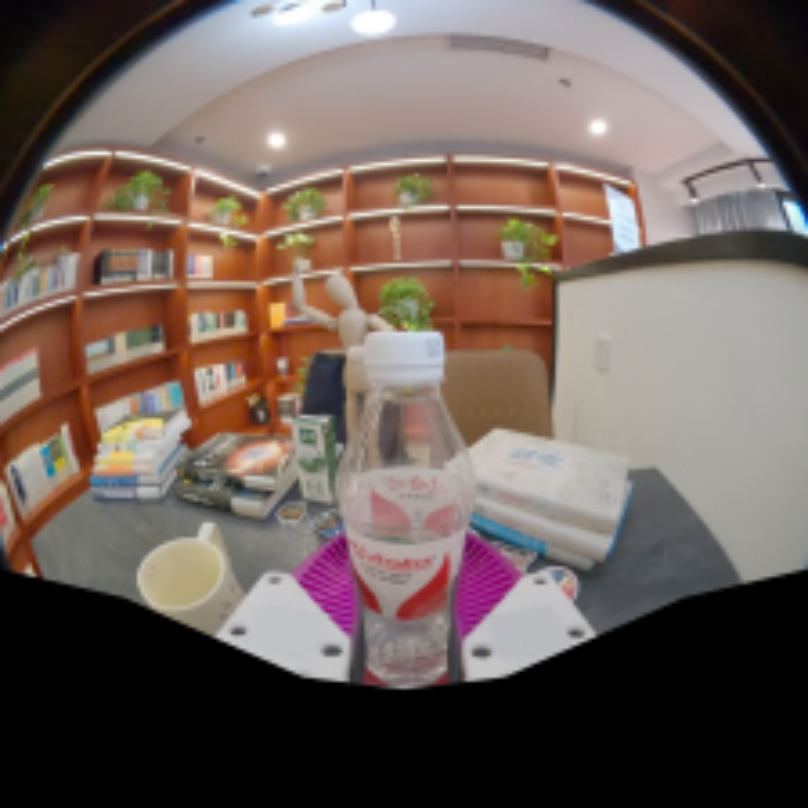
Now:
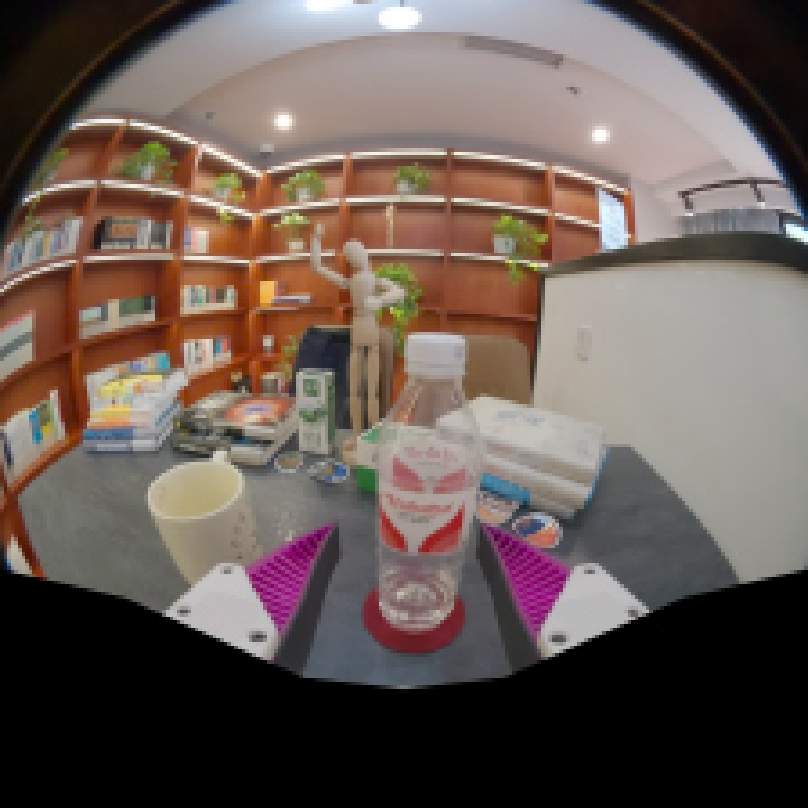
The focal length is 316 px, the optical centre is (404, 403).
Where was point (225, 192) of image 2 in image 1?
[225, 217]
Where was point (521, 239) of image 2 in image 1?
[530, 243]
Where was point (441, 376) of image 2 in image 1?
moved
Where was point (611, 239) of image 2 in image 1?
[623, 238]
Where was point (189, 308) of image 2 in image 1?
[198, 335]
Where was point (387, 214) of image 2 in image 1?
[392, 227]
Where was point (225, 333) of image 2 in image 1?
[237, 358]
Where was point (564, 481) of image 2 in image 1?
[584, 532]
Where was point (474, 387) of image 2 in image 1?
[490, 409]
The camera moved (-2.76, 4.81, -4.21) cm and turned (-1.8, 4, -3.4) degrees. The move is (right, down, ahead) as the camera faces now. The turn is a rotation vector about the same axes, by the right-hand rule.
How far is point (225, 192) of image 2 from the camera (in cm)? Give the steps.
Match in image 1: (225, 217)
Lens distortion: too large to triangulate
Depth ≈ 168.4 cm
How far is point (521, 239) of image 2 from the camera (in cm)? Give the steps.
Match in image 1: (530, 243)
Lens distortion: too large to triangulate
Depth ≈ 193.1 cm
